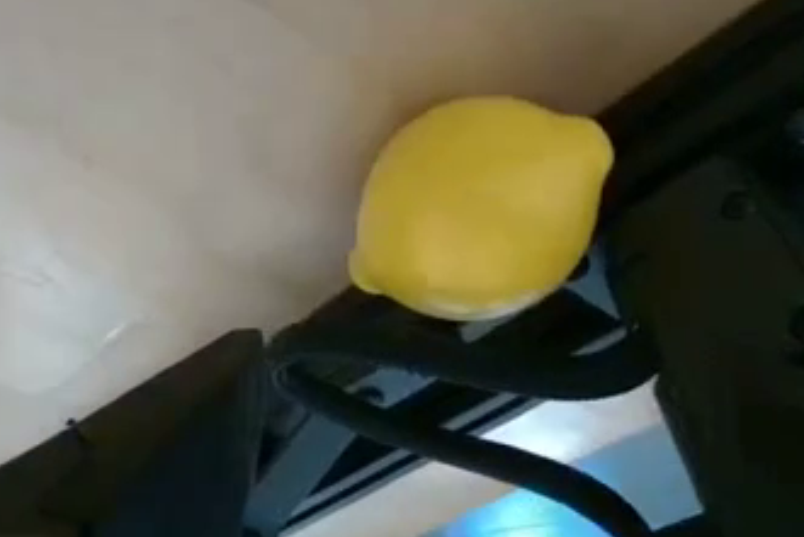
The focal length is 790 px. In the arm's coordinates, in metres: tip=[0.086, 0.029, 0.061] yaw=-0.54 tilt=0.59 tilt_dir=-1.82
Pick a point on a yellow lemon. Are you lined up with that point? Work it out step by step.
Yellow lemon: at (482, 188)
Going straight down, the gripper lands at: (372, 3)
Error right in the image ≈ 0.016 m
Error up in the image ≈ -0.023 m
Image right, in the arm's axes = (cos(yaw), sin(yaw)) = (cos(-0.54), sin(-0.54)) = (0.858, -0.514)
Image up, in the arm's axes = (-sin(yaw), cos(yaw)) = (0.514, 0.858)
Move = error right × image right + error up × image up = 0.016 × (0.858, -0.514) + (-0.023) × (0.514, 0.858) = (0.002, -0.028) m
New position = tip + move = (0.086, 0.029) + (0.002, -0.028) = (0.088, 0.001) m
Length of the move = √(0.002² + (-0.028)²) = 0.028 m
Lined up (within 0.02 m)? 0.028 ≥ 0.02, so no
